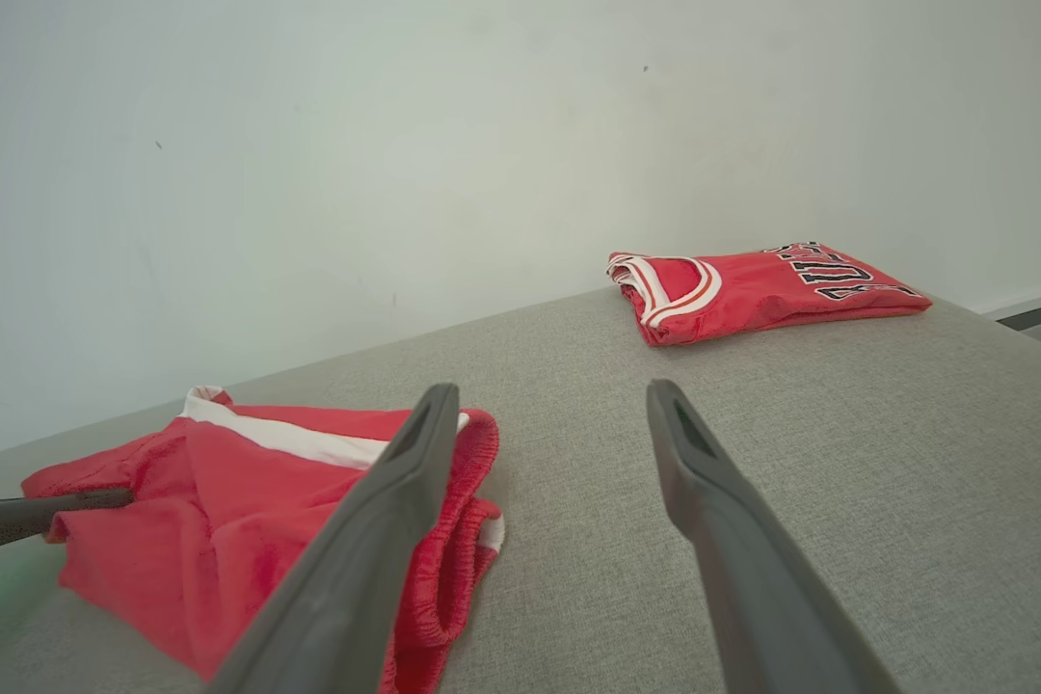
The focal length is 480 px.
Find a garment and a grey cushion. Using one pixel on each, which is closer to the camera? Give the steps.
Garment: pixel (711, 297), depth: about 35.4 cm
Grey cushion: pixel (965, 468), depth: about 22.6 cm
Compare the depths: 22.6 < 35.4
Closer to the camera: grey cushion
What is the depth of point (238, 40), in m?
0.50
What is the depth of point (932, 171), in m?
0.69
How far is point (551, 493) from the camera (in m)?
0.25
